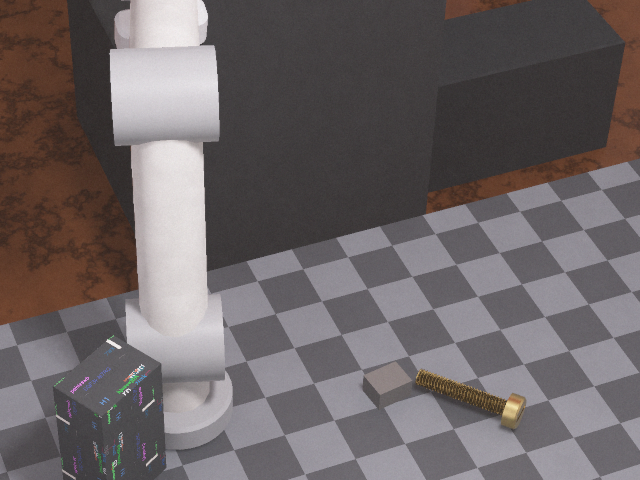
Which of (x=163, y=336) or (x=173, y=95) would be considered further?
(x=163, y=336)

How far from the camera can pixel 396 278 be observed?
2054 millimetres

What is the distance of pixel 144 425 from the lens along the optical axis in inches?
68.67

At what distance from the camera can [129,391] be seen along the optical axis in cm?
168.7

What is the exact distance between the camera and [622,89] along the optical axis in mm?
3623

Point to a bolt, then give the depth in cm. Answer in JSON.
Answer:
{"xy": [476, 397], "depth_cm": 188.5}

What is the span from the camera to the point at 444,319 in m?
2.006

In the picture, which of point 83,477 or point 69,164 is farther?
point 69,164

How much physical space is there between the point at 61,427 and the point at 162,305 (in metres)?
0.160

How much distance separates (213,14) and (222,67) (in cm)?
10.2

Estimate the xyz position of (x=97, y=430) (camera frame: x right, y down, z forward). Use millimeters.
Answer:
(-220, 188, 1683)

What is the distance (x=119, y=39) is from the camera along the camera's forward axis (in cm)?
201.7

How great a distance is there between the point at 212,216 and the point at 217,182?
71mm

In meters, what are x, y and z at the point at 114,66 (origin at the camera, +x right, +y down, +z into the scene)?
(-0.194, -0.164, 1.607)

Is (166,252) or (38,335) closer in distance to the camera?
(166,252)

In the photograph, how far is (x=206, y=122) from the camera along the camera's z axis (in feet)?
5.310

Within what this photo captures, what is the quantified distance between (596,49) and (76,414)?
6.051 feet

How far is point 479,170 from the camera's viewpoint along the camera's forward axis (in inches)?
132.65
